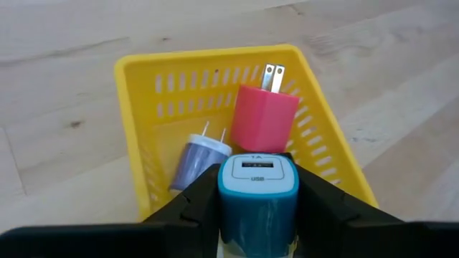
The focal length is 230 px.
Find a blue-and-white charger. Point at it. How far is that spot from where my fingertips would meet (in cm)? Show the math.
Where the fingertips would meet: at (252, 172), depth: about 11.0 cm
Blue-and-white charger: at (259, 183), depth: about 7.9 cm
Forward = object depth - fingertip depth = 7.9 - 11.0 = -3.1 cm
Right of the fingertips: about -0.1 cm
Down from the fingertips: about -0.1 cm
Straight-line distance = sqrt(forward^2 + right^2 + down^2) = sqrt((-3.1)^2 + (-0.1)^2 + (-0.1)^2) = 3.1 cm
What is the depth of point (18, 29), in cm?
16.7
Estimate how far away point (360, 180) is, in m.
0.126
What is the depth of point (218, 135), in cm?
17.5
